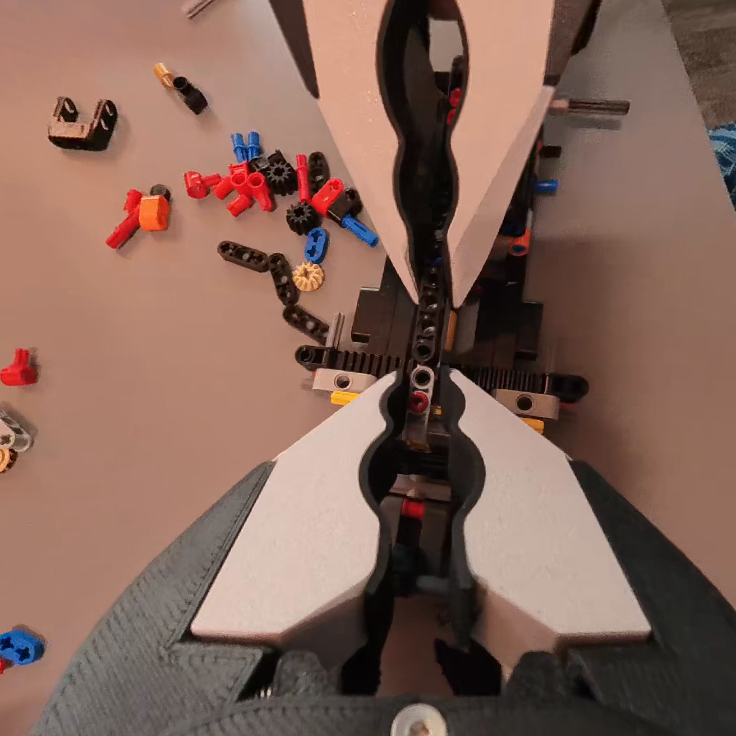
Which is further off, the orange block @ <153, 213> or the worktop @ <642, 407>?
orange block
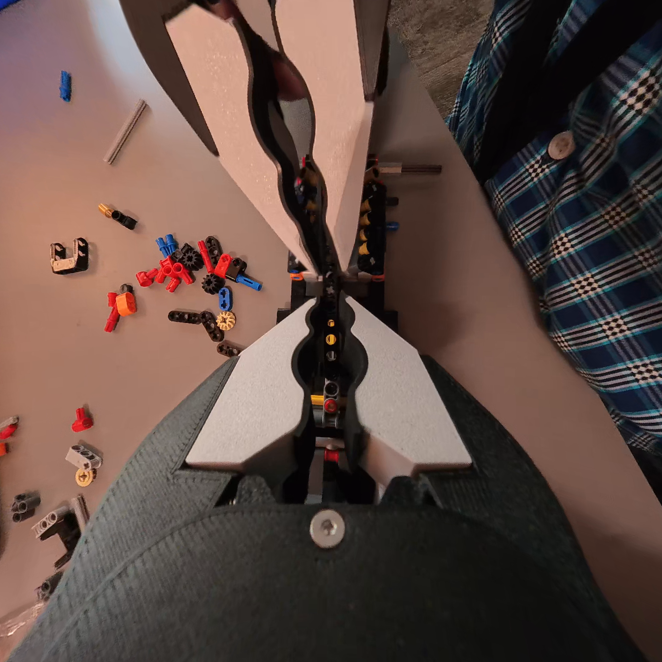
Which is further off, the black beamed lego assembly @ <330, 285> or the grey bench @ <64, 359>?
grey bench
